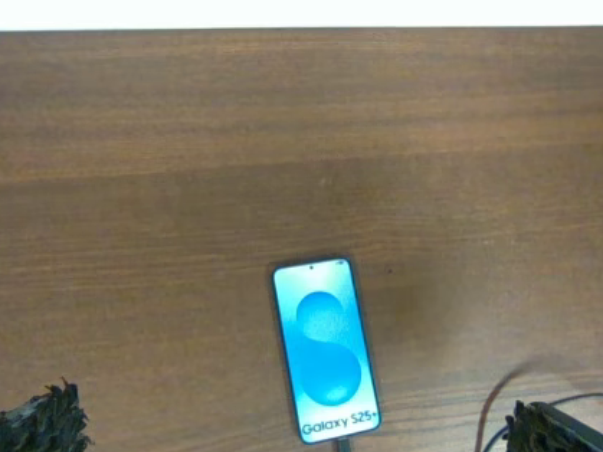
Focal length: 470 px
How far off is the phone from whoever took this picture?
42 centimeters
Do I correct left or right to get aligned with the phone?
right
